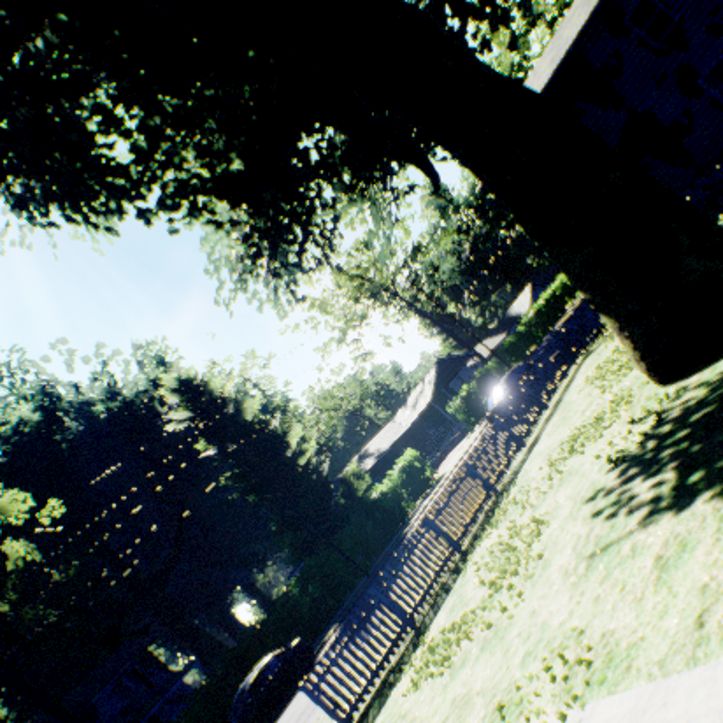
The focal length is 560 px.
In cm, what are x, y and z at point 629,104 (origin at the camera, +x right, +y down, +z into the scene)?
(1053, -983, 2266)

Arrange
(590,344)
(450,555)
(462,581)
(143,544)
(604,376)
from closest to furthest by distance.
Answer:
(462,581), (450,555), (604,376), (590,344), (143,544)

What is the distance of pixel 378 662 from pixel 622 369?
8.75 m

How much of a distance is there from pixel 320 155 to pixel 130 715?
38.7 m

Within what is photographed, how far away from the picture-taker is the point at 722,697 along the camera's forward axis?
10.4 feet

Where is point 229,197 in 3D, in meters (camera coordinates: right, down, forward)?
(-3.25, -3.98, 15.20)

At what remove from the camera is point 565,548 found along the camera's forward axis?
7.50 meters

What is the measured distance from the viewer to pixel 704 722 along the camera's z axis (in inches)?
124

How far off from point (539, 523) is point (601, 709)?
5326mm

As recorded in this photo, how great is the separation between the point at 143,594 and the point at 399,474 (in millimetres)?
32964

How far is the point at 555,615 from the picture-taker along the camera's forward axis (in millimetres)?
6147

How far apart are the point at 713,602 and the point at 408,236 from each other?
68.9 meters

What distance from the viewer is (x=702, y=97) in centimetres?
2127

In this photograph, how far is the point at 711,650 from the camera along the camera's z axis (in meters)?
3.58

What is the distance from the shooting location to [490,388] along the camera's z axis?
149 feet

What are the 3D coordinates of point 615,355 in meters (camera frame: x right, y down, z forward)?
(7.28, -0.11, 15.64)

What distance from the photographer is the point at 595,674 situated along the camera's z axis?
454 centimetres

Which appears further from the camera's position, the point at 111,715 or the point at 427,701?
the point at 111,715

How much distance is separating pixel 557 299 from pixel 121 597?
185 ft

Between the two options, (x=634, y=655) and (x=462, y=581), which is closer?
(x=634, y=655)

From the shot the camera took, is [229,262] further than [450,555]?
Yes

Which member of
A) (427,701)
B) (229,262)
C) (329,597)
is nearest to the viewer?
(427,701)

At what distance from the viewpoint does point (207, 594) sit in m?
62.3
